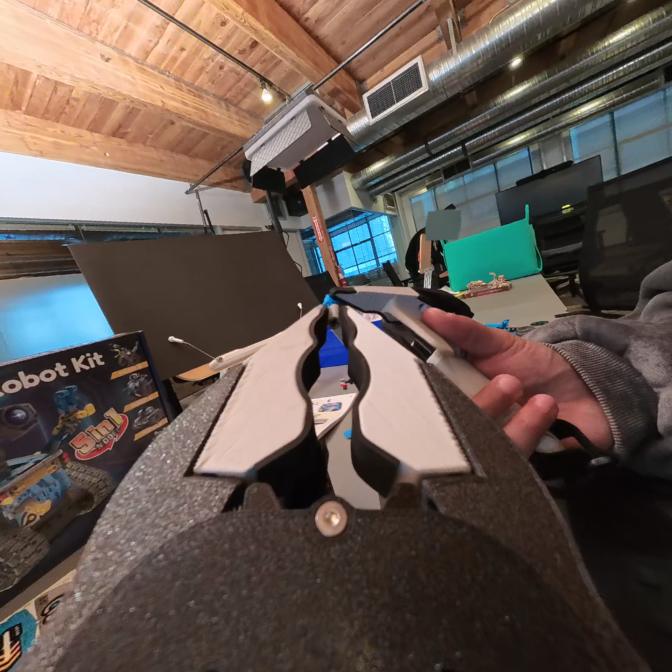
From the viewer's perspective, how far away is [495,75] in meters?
4.135

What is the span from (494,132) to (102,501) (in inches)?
261.71

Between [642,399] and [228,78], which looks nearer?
[642,399]

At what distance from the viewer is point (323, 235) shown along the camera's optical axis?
4.839m

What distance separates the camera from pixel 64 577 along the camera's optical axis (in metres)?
0.286

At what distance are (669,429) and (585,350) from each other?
56 millimetres

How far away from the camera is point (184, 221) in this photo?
13.649ft

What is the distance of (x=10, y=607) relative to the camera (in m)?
0.269

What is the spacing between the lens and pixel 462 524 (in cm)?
5.1

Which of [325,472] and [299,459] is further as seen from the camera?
[325,472]

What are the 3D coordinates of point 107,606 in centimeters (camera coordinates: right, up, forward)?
(-3.4, -4.0, 4.1)

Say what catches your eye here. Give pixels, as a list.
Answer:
- short pale-grey plastic rod (332, 320)
- grey table (516, 298)

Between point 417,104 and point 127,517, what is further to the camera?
point 417,104

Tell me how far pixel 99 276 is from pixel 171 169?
15.380 ft

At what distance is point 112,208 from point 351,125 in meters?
3.105

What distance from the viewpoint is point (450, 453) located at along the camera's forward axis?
6.7 centimetres

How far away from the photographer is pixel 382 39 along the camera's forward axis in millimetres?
3214

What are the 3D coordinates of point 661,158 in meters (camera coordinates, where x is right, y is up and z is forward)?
(5.327, 2.906, 4.612)
